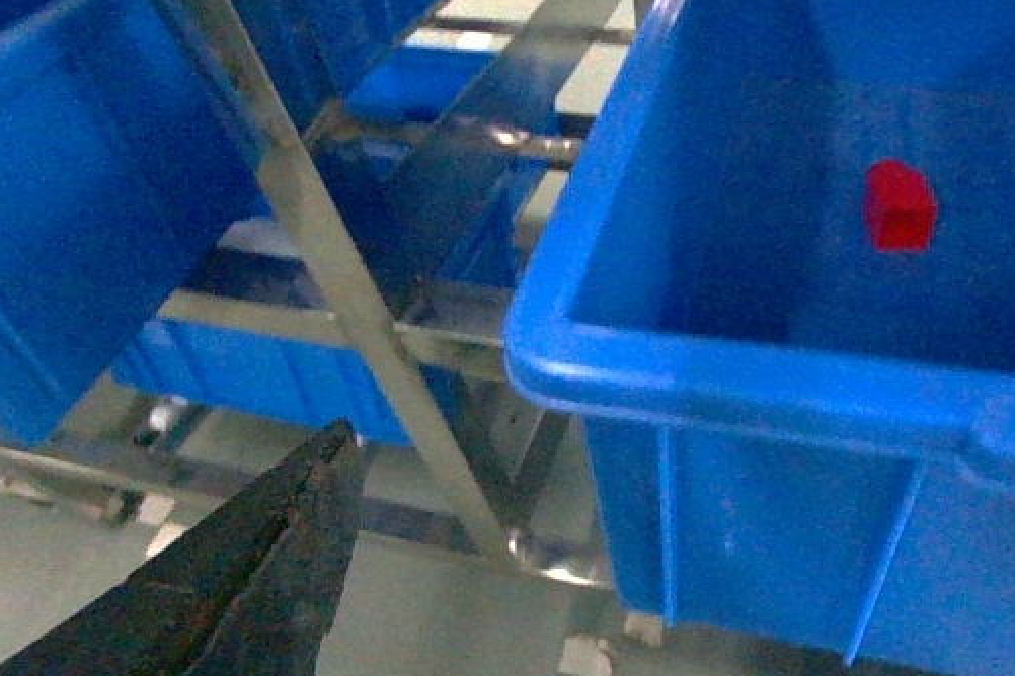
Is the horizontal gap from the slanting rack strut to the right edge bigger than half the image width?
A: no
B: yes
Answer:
B
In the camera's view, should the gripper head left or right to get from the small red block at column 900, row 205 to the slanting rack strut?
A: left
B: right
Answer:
A
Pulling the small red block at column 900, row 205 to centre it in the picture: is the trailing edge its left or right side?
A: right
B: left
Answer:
A
